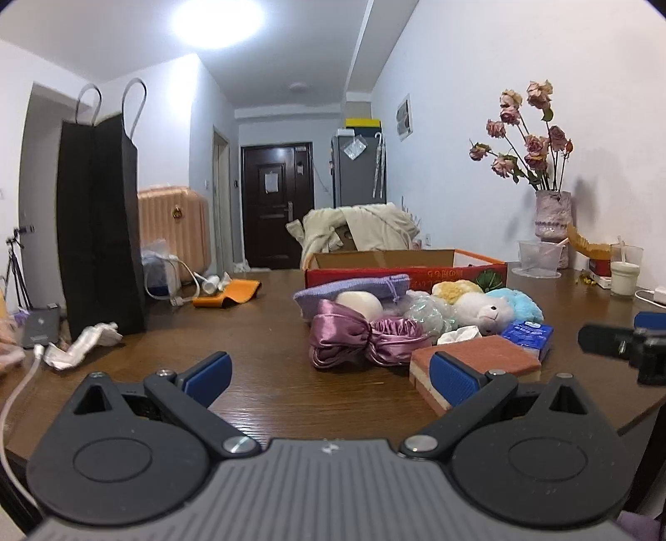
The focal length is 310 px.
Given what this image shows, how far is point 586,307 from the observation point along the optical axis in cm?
41.7

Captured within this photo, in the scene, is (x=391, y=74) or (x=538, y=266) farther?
(x=391, y=74)

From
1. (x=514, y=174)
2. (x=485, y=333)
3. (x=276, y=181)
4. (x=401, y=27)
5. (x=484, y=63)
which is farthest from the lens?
(x=276, y=181)

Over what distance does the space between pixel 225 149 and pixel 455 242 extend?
359.3 centimetres

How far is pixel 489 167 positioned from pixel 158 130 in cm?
291.0

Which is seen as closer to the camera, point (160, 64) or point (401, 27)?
point (401, 27)

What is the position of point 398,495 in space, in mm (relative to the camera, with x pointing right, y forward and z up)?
(12, 43, -38)

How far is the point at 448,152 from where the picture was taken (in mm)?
1674

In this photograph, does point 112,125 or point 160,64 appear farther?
point 160,64

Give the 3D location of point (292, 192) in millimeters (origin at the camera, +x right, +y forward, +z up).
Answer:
(-627, 4839, 1357)

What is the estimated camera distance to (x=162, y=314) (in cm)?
48.1

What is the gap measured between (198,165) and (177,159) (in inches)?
13.01

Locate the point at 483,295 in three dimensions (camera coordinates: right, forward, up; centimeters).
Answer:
(19.1, 35.8, -2.2)

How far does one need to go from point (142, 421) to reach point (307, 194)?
500.4 centimetres

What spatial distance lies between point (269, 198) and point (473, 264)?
4.598 meters

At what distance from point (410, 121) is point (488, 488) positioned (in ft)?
8.640

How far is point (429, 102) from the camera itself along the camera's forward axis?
1820 mm

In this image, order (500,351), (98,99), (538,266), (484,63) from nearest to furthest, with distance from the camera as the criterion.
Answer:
(500,351) → (538,266) → (484,63) → (98,99)

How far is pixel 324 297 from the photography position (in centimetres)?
35.7

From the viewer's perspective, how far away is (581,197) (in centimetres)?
70.9

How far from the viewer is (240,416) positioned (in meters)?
0.221

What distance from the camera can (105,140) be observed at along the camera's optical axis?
32.6 centimetres

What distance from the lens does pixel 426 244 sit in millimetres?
2189
